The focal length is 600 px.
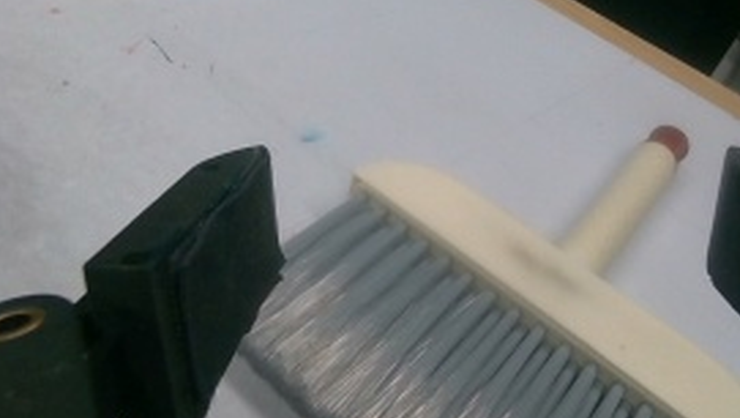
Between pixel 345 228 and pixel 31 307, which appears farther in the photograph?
pixel 345 228

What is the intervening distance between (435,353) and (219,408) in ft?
0.200

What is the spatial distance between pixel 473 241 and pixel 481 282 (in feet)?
0.048

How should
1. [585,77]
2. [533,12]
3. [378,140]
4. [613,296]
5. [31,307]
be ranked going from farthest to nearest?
1. [533,12]
2. [585,77]
3. [378,140]
4. [613,296]
5. [31,307]

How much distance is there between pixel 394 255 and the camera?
20.1 centimetres

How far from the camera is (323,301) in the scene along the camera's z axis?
0.184m

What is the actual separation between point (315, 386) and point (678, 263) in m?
0.175

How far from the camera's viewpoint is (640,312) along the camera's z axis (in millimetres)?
193

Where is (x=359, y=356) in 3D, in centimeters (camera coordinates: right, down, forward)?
(-0.2, 4.2, 17.4)

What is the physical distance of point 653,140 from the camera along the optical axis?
0.921 ft

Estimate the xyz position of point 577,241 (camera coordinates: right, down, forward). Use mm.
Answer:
(79, 13, 219)

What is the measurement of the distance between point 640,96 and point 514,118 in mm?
114

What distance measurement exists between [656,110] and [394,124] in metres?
0.185

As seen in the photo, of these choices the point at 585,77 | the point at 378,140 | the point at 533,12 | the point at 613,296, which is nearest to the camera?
the point at 613,296

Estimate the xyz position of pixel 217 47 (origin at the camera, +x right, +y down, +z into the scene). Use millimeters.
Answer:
(-74, -80, 299)

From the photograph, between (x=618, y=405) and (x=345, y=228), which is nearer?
(x=618, y=405)

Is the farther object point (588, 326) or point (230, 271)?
point (588, 326)

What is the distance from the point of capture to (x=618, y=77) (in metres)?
0.376

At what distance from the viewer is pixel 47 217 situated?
0.207 meters

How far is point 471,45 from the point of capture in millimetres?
363

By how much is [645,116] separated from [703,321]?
15.8cm

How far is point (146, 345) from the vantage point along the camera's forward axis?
0.071m

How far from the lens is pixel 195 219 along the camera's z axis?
0.255 ft
